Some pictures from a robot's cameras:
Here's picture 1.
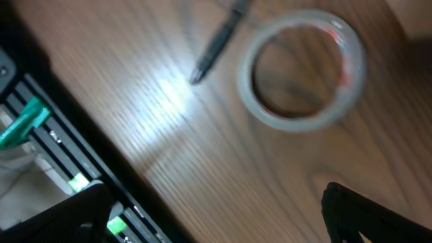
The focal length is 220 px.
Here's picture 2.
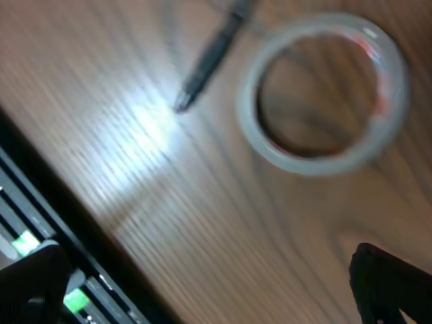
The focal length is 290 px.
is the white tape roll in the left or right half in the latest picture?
right

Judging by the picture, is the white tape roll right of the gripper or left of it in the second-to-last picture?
right

